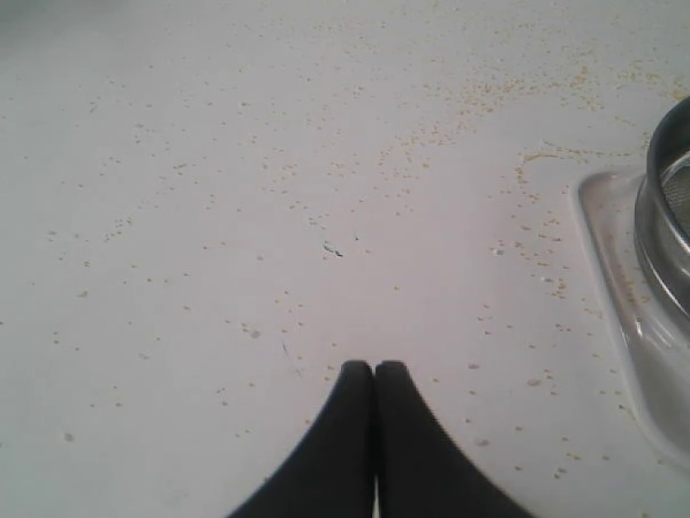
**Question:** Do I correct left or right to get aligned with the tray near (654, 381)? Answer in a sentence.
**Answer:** The lateral correction needed for the tray near (654, 381) is to the right.

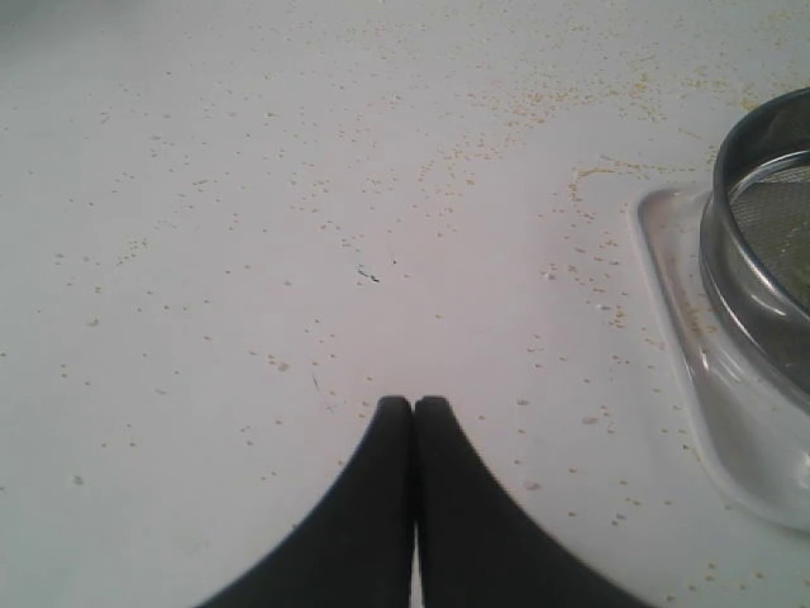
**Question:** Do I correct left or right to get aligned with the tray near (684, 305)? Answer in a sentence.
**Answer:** The lateral correction needed for the tray near (684, 305) is to the right.

